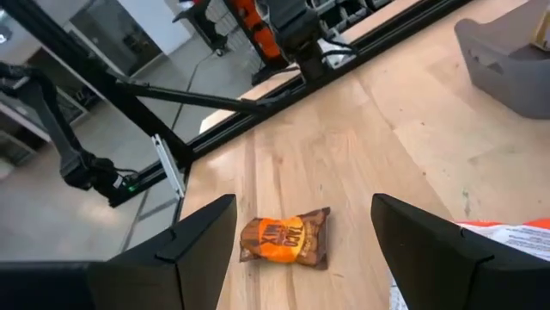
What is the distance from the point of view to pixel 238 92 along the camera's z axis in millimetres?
2916

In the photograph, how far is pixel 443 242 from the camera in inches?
2.61

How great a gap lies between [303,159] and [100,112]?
239.32 inches

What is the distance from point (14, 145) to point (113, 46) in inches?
96.33

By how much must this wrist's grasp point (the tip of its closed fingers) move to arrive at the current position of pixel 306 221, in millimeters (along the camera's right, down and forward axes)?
(28, 65, 250)

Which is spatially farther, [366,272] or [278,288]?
[278,288]

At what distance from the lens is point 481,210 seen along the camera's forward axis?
0.267 m

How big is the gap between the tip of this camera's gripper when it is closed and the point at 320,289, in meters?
0.236

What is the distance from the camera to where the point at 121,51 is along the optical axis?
477.3 cm

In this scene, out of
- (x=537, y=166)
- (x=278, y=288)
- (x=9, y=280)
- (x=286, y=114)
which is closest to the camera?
(x=9, y=280)

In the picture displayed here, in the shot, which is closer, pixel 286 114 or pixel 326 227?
pixel 326 227

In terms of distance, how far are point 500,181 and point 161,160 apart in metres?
0.584

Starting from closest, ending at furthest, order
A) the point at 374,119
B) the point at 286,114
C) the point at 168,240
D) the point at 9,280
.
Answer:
the point at 9,280 → the point at 168,240 → the point at 374,119 → the point at 286,114

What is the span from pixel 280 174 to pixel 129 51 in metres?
5.362

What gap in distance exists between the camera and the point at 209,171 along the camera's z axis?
60.2cm

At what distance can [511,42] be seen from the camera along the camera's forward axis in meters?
0.353

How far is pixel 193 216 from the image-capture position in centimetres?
8.2

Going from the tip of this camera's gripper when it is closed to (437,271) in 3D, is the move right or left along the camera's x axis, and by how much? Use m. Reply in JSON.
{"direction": "right", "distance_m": 0.030}

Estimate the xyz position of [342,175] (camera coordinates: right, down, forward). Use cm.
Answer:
(9.3, 2.6, 39.3)

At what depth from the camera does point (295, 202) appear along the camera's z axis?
40.7cm

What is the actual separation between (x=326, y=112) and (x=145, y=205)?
2.474 metres

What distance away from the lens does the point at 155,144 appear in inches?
24.20

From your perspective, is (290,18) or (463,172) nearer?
(463,172)

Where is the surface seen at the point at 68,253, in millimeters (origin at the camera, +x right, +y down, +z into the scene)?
(-2095, 973, 2769)

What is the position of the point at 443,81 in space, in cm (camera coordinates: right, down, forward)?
(24.4, -11.0, 40.2)

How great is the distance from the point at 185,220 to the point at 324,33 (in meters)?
0.514

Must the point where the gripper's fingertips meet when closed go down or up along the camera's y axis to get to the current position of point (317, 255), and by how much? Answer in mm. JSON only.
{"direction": "down", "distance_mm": 96}
